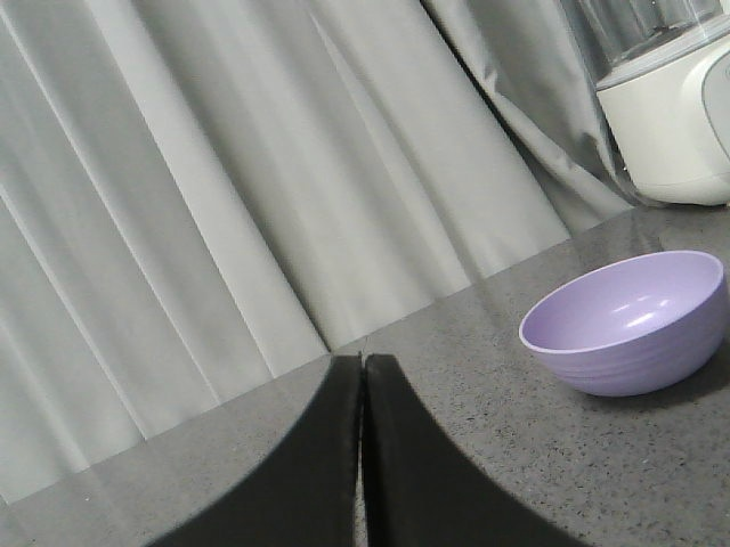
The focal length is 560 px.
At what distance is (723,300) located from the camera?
33.5cm

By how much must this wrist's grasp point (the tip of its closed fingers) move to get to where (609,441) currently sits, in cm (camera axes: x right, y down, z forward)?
(14.6, 8.1, 21.9)

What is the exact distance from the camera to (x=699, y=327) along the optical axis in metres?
0.32

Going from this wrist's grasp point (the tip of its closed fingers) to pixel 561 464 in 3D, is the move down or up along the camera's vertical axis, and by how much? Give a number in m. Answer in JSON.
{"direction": "down", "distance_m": 0.096}

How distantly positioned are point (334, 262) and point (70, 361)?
1.429 feet

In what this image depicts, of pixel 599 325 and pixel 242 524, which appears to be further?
pixel 599 325

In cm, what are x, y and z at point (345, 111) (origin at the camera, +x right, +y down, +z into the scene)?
(-2.7, -19.9, 77.9)

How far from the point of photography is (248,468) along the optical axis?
0.58 meters

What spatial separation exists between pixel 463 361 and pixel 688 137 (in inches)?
12.27

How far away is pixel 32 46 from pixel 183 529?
87.5 centimetres

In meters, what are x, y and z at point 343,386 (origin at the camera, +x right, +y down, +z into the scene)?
(-0.004, 0.023, 0.100)

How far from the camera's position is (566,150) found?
769 mm

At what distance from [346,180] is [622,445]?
537 millimetres

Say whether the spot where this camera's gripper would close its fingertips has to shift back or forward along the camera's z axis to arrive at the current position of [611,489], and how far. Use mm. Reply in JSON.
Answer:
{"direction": "forward", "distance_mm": 182}

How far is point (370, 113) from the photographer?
2.557 feet

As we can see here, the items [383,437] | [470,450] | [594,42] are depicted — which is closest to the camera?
[383,437]

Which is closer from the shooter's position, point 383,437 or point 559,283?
point 383,437

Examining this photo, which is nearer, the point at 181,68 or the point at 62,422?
the point at 181,68

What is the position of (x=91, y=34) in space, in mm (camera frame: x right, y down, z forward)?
(-373, -303, 779)

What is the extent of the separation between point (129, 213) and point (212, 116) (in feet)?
0.60

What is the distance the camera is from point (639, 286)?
43.2 cm

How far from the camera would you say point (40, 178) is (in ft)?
2.66

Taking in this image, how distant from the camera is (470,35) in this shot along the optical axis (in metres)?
0.73

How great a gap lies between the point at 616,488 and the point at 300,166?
1.974 ft

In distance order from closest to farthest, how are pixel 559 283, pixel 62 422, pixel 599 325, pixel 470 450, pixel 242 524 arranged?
pixel 242 524 < pixel 470 450 < pixel 599 325 < pixel 559 283 < pixel 62 422

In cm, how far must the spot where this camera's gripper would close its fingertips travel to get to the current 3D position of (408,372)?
49.5

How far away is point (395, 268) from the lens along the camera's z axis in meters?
0.81
